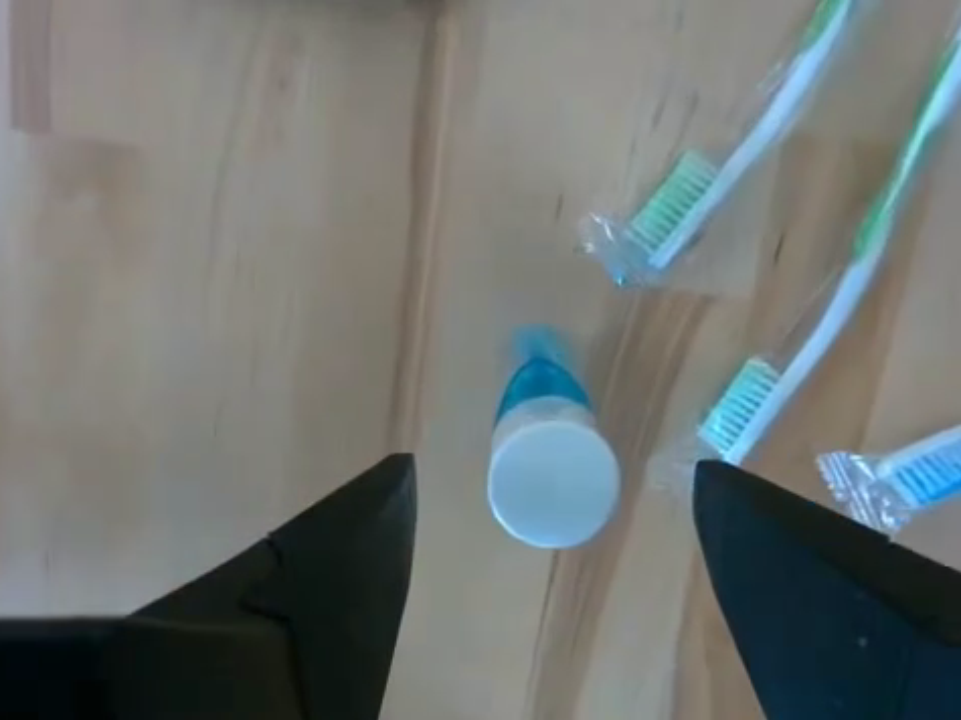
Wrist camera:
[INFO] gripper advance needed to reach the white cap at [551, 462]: 20 millimetres
